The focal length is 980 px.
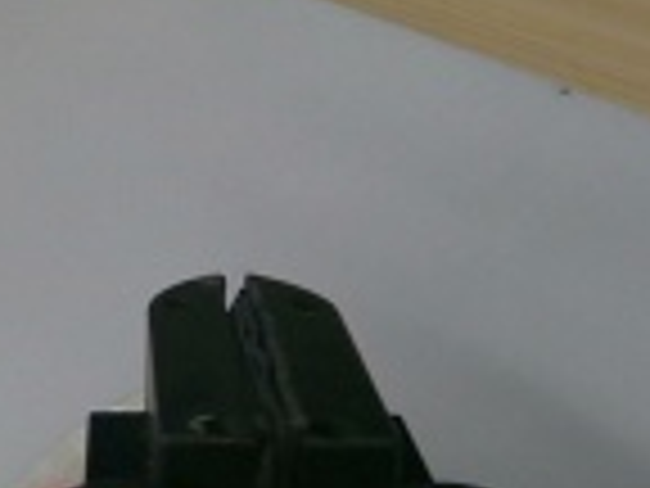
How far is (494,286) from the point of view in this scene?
194 mm

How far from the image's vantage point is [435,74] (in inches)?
9.18

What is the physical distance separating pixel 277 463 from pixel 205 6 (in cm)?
20.7

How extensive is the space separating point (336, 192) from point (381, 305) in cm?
3.2

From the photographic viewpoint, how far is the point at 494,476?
170 mm

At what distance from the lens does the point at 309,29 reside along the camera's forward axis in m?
0.25

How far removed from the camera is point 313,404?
82 mm

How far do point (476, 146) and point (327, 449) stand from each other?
148mm

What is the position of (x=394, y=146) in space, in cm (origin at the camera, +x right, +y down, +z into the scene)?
(1.4, -2.1, 22.1)

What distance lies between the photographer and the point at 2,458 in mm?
188

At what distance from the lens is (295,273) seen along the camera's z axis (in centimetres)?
20.4

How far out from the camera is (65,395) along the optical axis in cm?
19.4

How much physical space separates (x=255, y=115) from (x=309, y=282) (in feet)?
0.17

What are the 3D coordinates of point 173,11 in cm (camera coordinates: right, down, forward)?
(-4.2, -6.3, 26.8)

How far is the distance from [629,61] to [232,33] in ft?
0.32

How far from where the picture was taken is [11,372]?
20.1 centimetres

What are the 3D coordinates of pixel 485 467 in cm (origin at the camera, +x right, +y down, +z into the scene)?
(2.6, 3.8, 17.1)
